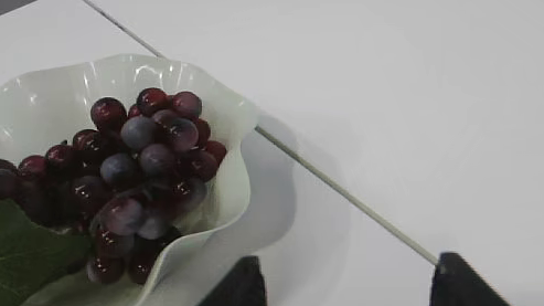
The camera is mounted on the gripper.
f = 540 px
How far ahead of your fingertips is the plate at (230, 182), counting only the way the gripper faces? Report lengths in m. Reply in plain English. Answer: Close to 0.173 m.
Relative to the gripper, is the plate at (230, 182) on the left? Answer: Yes.
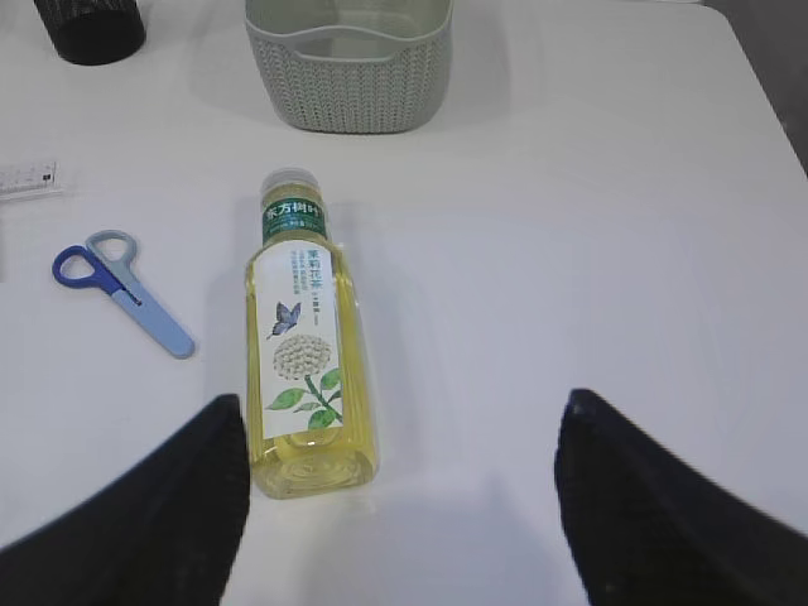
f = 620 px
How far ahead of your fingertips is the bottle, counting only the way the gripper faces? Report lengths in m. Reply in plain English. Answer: Close to 0.172 m.
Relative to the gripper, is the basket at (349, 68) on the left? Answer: Yes.
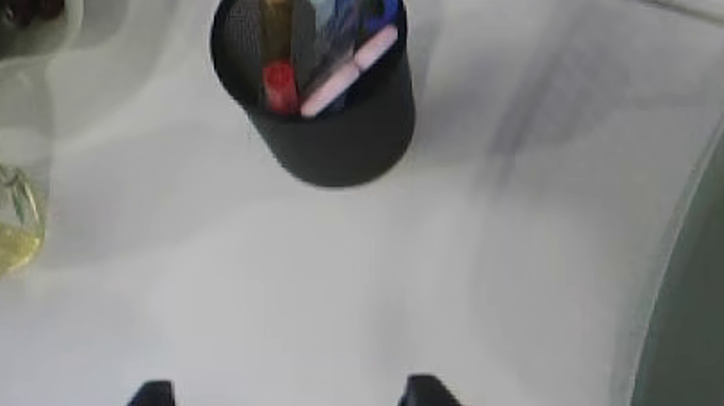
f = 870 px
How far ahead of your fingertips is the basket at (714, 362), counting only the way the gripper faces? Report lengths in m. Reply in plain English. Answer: Close to 0.220 m.
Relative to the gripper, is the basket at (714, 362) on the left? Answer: No.
